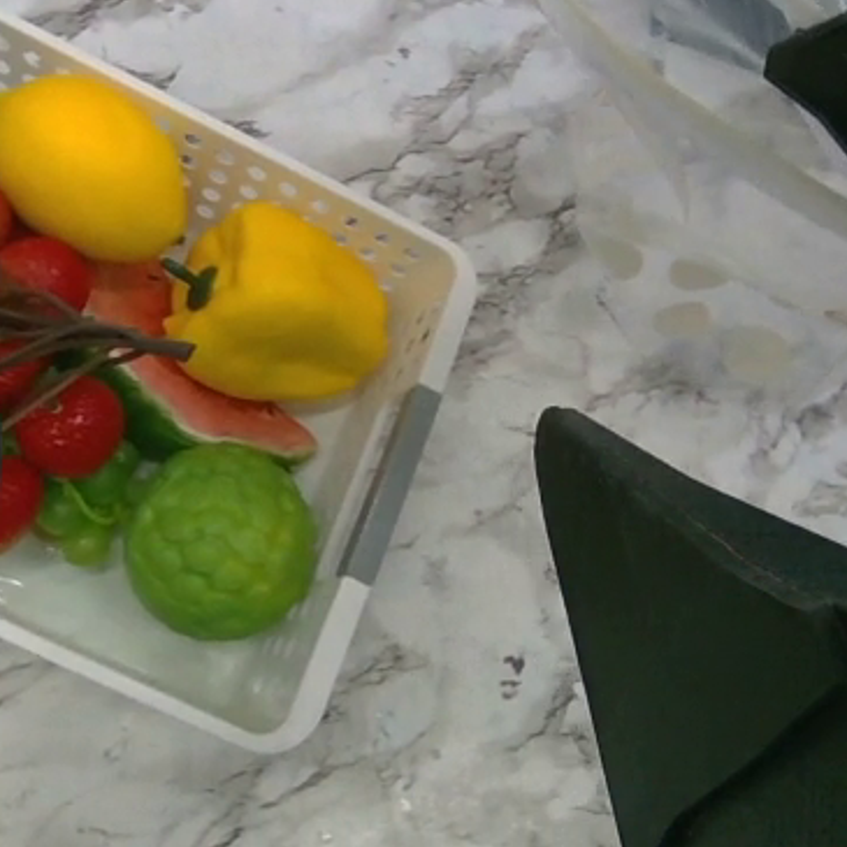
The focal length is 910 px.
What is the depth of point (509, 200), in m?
0.500
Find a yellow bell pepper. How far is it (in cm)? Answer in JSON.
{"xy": [281, 307], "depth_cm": 35.6}
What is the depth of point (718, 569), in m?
0.085
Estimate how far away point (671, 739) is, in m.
0.096
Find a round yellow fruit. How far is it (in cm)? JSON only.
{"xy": [80, 161], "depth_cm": 34.0}
